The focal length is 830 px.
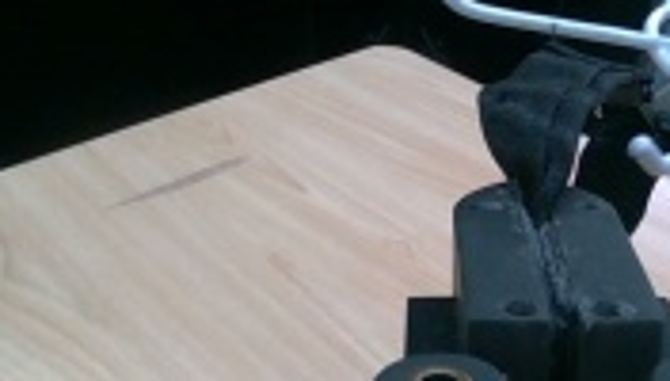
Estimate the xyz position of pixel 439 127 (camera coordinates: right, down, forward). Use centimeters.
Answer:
(7.3, -4.3, 56.2)

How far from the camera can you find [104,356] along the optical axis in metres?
0.385

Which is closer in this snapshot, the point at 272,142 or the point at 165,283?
the point at 165,283

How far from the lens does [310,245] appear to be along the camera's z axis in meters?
0.451

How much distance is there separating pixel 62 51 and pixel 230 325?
74.9 centimetres

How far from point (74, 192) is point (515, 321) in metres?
0.441

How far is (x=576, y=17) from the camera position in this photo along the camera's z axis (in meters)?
1.373

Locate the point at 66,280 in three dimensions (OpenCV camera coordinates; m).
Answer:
(-0.128, 0.044, 0.427)

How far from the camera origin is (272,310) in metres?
0.409

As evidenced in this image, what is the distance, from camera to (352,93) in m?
0.600

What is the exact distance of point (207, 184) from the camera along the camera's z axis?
1.634 feet

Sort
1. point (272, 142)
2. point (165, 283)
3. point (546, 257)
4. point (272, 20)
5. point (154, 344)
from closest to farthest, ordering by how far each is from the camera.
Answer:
point (546, 257), point (154, 344), point (165, 283), point (272, 142), point (272, 20)

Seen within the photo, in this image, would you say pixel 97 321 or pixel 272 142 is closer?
pixel 97 321

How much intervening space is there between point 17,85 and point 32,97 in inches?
0.96

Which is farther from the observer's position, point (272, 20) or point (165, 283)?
point (272, 20)

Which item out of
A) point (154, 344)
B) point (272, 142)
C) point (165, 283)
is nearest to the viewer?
point (154, 344)

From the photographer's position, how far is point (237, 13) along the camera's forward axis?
1230mm

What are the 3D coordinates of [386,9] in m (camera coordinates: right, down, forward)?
(0.095, -0.315, 1.455)

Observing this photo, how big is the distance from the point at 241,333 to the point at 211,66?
88.4cm

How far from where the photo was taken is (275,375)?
37.3 cm

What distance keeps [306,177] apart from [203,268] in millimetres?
100

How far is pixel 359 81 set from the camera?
2.008 ft

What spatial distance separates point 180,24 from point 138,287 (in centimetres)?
79.9
